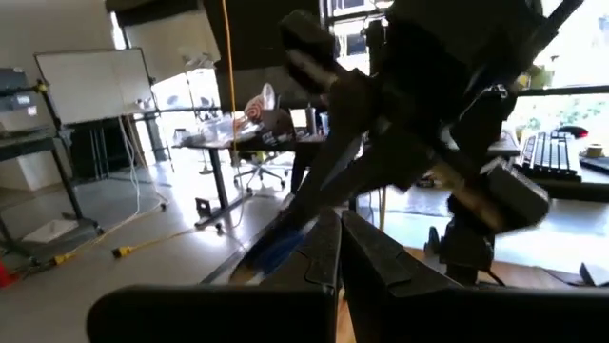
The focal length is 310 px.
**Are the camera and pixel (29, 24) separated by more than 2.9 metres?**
Yes

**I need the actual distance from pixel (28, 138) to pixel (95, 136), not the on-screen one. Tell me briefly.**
Approximately 1.92 metres.

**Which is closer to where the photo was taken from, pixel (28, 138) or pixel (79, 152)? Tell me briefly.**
Pixel (28, 138), by the look of it.

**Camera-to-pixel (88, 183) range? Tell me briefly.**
4.65 metres from the camera.

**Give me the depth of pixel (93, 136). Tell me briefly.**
Roughly 4.30 metres from the viewpoint.

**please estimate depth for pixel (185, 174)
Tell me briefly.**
4.64 metres.

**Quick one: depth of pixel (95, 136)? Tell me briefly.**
4.32 metres.

